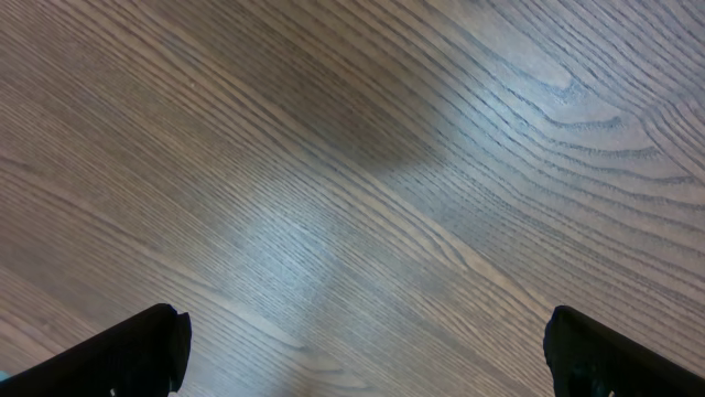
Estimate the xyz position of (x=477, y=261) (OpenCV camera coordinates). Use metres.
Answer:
(0.091, 0.045, 0.263)

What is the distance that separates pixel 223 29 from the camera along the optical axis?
22.8 cm

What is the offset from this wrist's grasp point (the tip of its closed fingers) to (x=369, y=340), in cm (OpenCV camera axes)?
(1.4, 8.5, 20.8)

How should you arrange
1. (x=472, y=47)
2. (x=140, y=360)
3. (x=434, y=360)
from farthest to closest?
1. (x=434, y=360)
2. (x=472, y=47)
3. (x=140, y=360)

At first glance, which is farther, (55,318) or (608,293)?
(55,318)

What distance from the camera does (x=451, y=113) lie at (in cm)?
22.8

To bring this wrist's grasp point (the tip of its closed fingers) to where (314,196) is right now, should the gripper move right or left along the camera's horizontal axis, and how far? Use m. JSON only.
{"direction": "left", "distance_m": 0.028}

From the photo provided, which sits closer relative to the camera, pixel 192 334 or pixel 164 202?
pixel 164 202

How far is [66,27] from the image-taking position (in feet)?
0.790

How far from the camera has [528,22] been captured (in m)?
0.204

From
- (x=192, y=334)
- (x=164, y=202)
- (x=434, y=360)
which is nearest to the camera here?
(x=164, y=202)

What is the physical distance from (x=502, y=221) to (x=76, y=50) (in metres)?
0.319

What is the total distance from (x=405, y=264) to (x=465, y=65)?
14.4 cm

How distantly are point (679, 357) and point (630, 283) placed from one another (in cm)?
7.9

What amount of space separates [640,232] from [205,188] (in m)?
0.309

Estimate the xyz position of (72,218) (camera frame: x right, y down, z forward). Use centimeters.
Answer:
(-23.8, 1.6, 29.9)

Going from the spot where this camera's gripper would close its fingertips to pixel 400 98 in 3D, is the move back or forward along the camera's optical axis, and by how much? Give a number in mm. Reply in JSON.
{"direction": "forward", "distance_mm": 133}

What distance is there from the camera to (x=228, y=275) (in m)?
0.298

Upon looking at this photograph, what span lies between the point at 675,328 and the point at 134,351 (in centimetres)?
34.4

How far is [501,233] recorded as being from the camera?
0.828ft

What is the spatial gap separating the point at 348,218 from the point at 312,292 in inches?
2.94

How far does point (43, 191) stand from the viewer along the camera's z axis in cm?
29.3

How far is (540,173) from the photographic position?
23.4cm

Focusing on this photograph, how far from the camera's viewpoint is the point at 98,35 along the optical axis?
240mm

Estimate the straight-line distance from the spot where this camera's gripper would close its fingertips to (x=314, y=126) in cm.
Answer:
17.1

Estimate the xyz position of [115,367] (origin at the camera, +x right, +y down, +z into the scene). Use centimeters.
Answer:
(-5.1, 3.6, 7.5)

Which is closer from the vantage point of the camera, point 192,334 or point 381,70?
point 381,70
